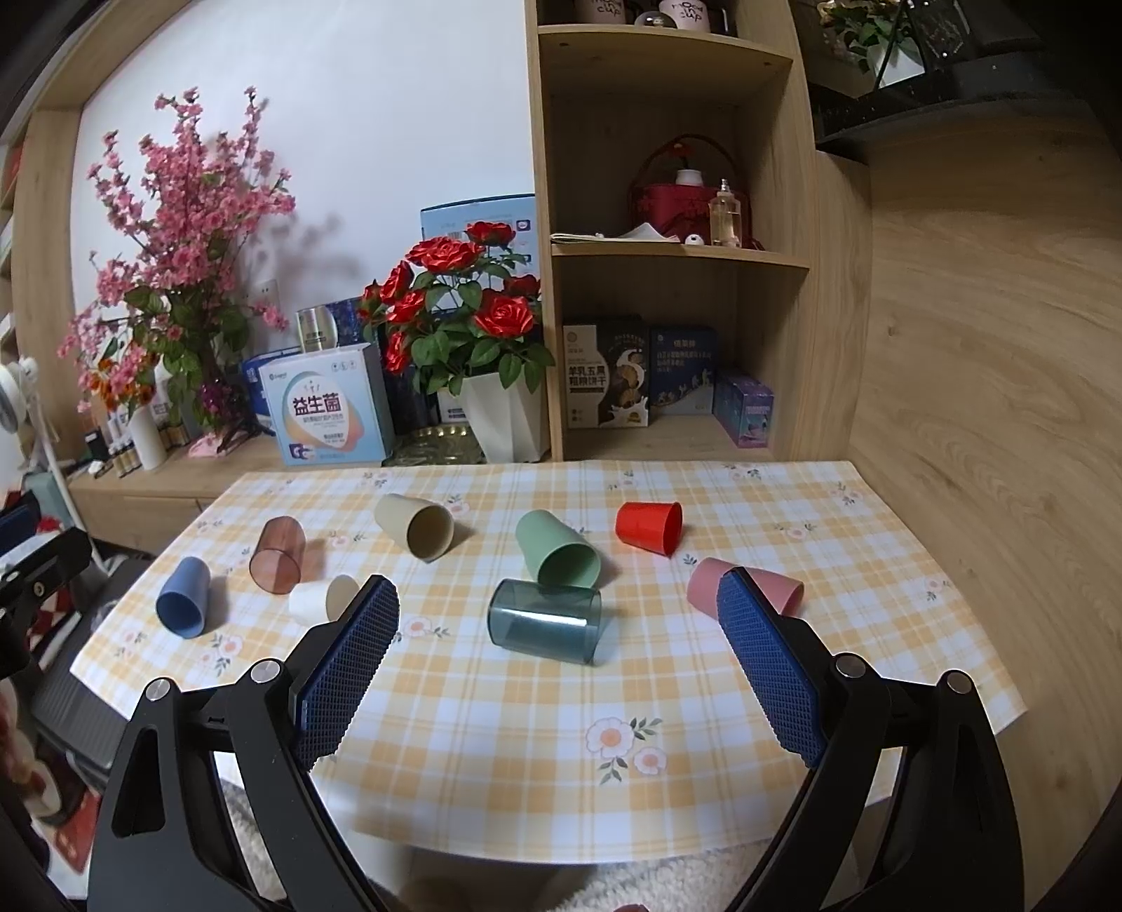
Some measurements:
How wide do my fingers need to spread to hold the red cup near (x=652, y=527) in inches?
Approx. 2.2 inches.

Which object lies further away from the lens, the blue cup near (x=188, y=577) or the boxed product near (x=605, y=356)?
The boxed product.

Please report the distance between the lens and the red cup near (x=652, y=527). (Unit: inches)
Approx. 18.8 inches.

